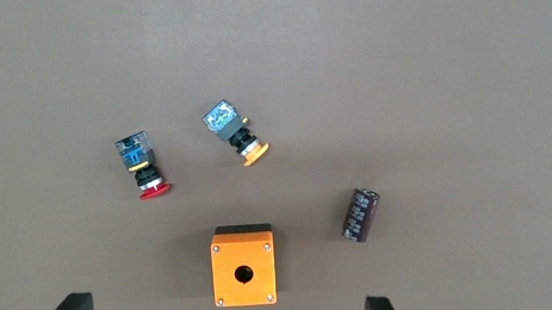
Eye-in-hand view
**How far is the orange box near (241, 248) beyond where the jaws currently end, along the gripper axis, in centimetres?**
Close to 35.7 cm.

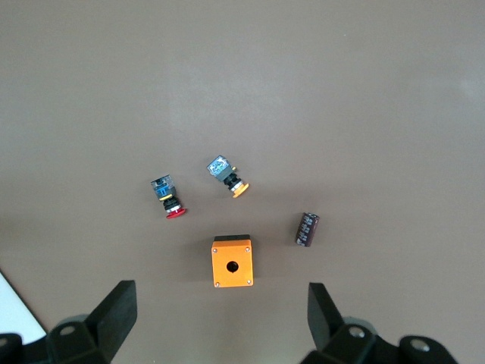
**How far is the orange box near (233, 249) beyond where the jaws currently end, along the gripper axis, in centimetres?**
Close to 35.5 cm.

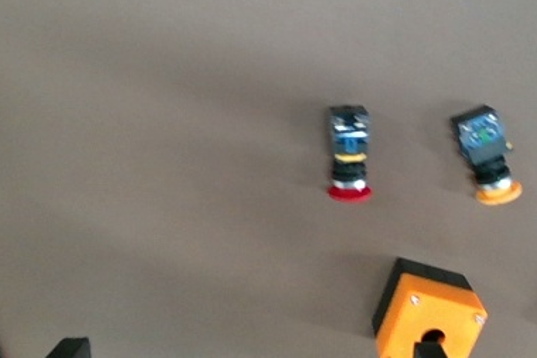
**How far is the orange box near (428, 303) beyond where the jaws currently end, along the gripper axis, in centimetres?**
Close to 29.1 cm.

